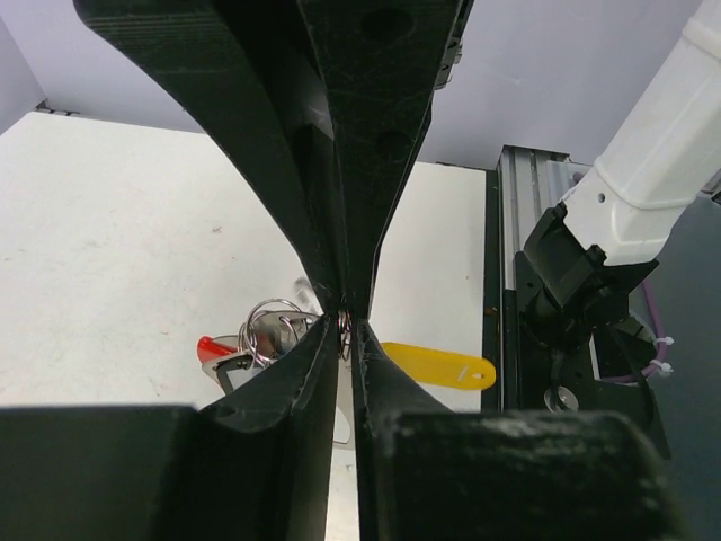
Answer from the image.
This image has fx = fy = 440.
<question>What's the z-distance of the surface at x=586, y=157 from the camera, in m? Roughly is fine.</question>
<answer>roughly 0.63 m</answer>
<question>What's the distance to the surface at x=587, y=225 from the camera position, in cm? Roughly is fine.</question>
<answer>roughly 32 cm</answer>
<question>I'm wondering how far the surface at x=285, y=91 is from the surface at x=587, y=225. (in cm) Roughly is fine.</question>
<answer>roughly 30 cm</answer>
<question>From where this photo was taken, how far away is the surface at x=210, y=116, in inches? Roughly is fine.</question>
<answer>roughly 3 in</answer>
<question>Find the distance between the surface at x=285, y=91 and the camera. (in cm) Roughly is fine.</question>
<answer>roughly 9 cm</answer>
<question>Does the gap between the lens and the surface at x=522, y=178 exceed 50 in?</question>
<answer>no</answer>
